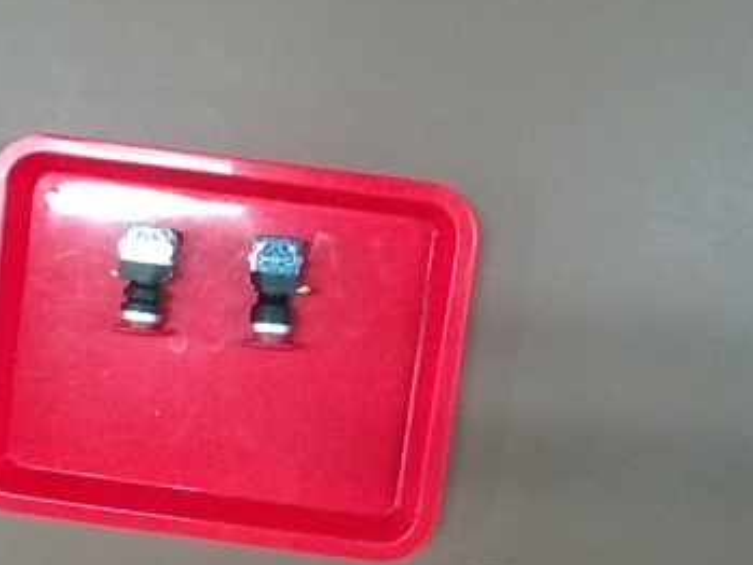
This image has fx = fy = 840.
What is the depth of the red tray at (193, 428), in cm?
58.4
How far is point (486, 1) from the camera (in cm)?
57.8
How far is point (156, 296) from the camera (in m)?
0.574
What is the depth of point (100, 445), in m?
0.611
